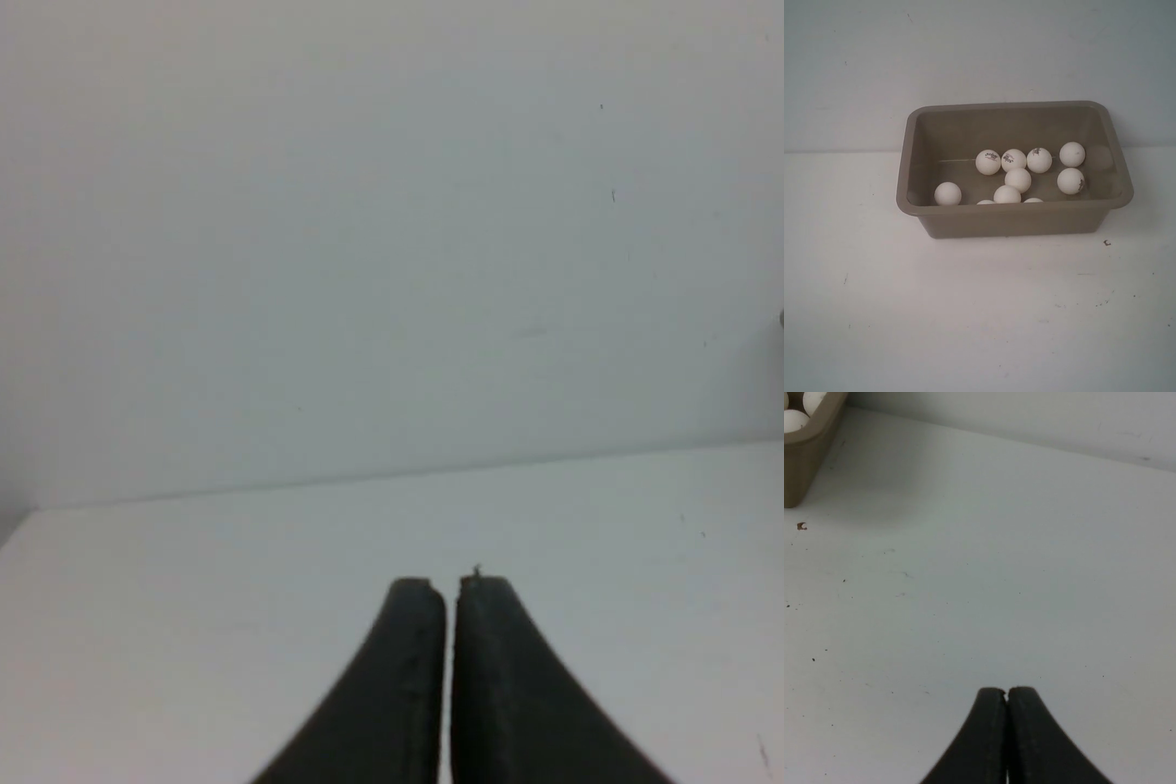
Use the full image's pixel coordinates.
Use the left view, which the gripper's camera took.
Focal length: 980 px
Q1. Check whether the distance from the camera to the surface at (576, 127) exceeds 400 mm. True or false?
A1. True

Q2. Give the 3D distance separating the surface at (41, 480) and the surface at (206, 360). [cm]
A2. 14.6 cm

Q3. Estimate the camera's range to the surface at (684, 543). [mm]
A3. 527 mm

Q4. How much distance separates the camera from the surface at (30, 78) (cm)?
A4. 54.1 cm

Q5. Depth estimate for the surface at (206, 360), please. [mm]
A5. 611 mm

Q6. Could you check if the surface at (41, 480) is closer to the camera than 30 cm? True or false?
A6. False

